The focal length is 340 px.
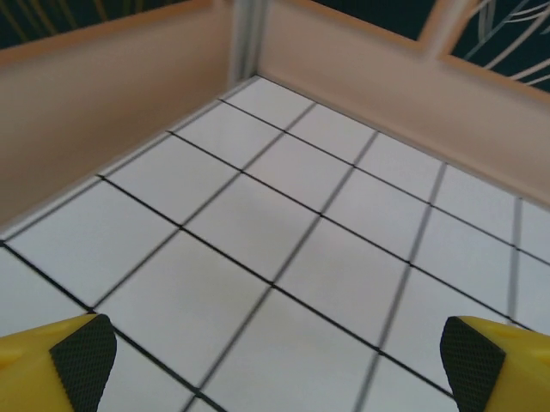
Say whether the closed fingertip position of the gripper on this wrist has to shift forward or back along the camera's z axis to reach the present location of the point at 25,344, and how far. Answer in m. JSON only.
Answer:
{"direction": "back", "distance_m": 0.021}

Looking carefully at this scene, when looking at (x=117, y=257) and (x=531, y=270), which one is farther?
(x=531, y=270)

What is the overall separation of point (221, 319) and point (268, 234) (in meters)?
0.095

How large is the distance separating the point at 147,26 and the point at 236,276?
284 millimetres

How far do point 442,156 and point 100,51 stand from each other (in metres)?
0.450

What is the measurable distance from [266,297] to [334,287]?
0.204 ft

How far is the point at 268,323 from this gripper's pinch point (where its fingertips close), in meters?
0.183

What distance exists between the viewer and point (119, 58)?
0.345 metres

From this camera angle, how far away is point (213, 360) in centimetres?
24.2

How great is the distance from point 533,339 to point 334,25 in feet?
1.588

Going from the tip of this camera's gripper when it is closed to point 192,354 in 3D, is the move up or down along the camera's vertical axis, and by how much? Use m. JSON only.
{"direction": "down", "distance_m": 0.071}

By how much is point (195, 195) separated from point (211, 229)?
0.046 meters

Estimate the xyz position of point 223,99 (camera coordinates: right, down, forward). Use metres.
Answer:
(-0.070, -0.151, 0.469)

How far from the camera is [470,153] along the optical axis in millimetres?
469

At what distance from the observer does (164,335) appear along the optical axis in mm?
248

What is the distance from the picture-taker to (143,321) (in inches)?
9.91

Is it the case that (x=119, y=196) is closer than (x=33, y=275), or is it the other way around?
(x=33, y=275)

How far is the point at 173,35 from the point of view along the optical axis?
15.65 inches

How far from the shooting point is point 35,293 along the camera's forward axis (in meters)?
0.252

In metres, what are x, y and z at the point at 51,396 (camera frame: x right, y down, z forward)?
(-0.046, 0.039, 0.070)

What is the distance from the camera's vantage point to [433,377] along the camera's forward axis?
26.1cm

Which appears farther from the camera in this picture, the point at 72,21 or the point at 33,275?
the point at 72,21

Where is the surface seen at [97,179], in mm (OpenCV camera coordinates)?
(-174, -28, 335)

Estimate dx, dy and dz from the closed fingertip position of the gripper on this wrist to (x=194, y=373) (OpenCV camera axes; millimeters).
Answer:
(-56, 81, 140)

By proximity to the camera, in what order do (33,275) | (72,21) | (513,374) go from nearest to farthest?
1. (513,374)
2. (33,275)
3. (72,21)

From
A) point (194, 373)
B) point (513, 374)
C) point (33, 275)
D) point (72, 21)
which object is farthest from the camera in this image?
point (72, 21)

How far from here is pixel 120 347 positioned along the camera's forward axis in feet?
0.778
